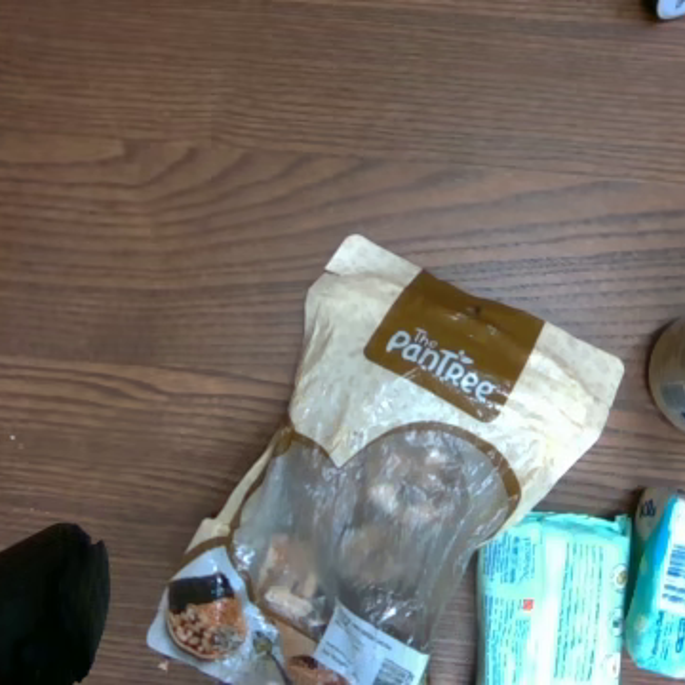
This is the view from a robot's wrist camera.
**Question:** Trading the positions of the teal tissue pack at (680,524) and the food packet at (552,564), which of them, the teal tissue pack or the food packet at (552,564), moves to the left?
**Answer:** the teal tissue pack

**Question:** Answer true or false: the food packet at (552,564) is to the left of the teal tissue pack.
**Answer:** true

